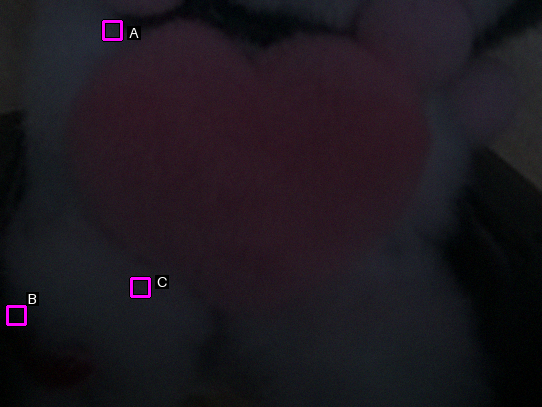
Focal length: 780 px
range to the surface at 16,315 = 3 in
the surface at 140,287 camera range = 3 in
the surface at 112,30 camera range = 3 in
